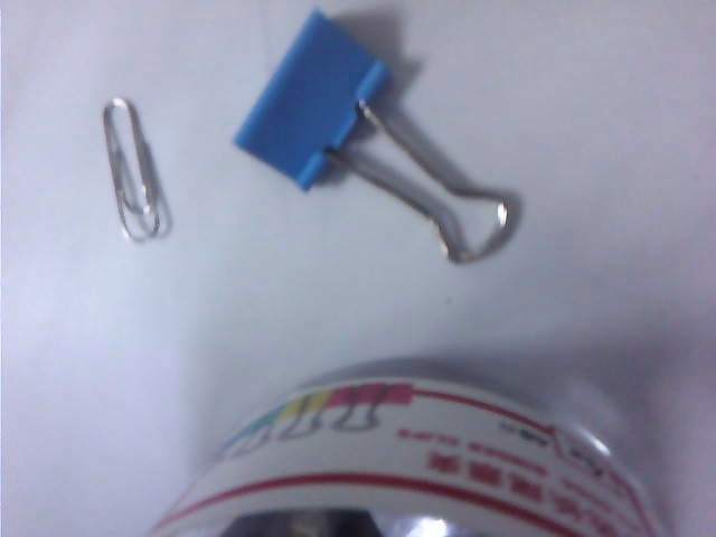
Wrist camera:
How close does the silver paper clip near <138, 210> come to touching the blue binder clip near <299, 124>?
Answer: 24 millimetres
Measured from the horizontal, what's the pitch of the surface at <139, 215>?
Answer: 2°
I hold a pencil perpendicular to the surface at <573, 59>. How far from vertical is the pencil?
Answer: 0°
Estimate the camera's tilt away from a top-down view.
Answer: 16°
